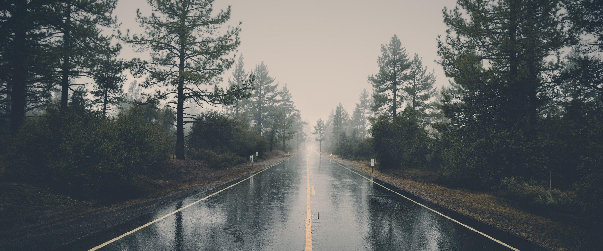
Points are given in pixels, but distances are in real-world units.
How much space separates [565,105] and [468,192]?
6599 mm

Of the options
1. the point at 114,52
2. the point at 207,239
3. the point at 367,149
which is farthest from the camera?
the point at 367,149

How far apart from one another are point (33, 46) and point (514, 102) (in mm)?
25926

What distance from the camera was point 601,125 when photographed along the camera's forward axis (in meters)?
8.13

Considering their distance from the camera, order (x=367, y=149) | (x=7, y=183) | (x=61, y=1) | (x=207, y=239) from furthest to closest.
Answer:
(x=367, y=149) > (x=61, y=1) > (x=7, y=183) > (x=207, y=239)

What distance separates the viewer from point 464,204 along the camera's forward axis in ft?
34.1

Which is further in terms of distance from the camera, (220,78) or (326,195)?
(220,78)

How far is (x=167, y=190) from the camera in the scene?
514 inches

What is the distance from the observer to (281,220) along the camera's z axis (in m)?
7.21

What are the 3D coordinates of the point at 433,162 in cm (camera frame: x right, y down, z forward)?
(1180, 329, 2288)

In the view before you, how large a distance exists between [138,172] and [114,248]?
894 cm

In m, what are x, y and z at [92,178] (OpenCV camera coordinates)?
(-8.23, 2.08, 10.11)

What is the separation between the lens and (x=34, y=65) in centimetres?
1262

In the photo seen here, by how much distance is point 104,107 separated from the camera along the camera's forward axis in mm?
17953

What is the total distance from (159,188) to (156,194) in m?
1.28

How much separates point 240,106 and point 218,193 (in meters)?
43.4

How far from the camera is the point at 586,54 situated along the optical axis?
40.6 feet

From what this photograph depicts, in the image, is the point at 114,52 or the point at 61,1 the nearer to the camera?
the point at 61,1

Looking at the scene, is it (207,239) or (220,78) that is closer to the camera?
(207,239)

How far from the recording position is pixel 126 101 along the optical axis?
19.4 m

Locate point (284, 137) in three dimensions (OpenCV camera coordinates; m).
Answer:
(-3.91, 2.75, 57.94)

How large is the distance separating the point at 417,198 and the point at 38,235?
1259cm

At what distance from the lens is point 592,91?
38.3ft
